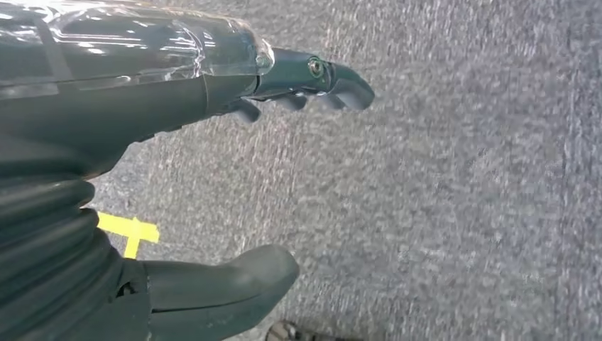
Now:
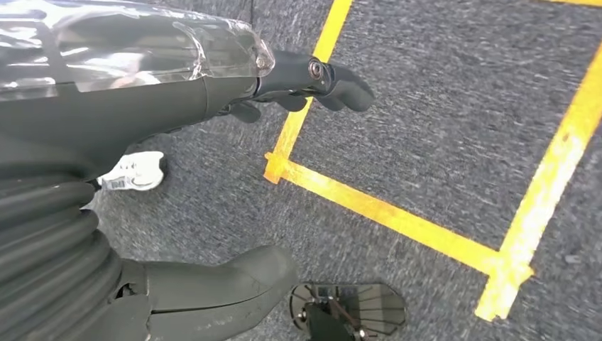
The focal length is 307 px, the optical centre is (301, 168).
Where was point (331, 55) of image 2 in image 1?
hidden
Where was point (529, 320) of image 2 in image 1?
out of view
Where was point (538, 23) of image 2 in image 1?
[539, 87]
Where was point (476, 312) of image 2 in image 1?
out of view
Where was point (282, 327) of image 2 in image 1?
out of view
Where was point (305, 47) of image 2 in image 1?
hidden
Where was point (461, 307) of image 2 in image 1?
out of view
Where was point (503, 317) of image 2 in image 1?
out of view
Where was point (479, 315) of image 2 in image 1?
out of view
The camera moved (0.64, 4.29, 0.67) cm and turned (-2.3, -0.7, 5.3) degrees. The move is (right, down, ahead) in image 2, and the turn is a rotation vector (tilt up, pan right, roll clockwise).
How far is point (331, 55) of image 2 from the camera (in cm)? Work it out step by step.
In image 1: hidden, so can't triangulate
Estimated depth ≈ 62.1 cm
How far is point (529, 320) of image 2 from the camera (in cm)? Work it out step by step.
In image 1: out of view, so can't triangulate
Estimated depth ≈ 46.0 cm
